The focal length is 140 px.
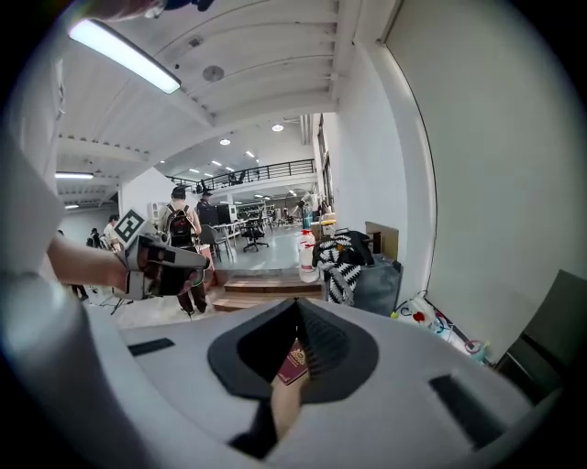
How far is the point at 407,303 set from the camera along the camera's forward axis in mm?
777

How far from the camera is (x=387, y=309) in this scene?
831 millimetres

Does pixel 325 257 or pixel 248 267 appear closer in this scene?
pixel 325 257

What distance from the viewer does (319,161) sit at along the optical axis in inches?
233.72

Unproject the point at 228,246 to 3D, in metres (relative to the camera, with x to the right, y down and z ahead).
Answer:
(-1.650, 0.370, 3.248)

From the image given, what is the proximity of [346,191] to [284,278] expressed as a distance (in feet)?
5.63

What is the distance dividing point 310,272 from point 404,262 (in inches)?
50.89

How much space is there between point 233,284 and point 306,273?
1.19m

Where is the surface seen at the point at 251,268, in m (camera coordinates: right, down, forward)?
(-0.785, 0.669, 2.404)

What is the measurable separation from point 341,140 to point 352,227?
54.14 inches

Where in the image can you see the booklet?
[294, 365]

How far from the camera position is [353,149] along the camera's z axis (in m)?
1.49

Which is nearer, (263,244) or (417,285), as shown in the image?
(417,285)

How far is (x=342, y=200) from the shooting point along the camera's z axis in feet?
8.02

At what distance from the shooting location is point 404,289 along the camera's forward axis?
79.3 centimetres

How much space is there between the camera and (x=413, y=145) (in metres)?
0.64

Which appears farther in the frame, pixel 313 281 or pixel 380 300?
pixel 313 281

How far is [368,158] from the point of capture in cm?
115.5
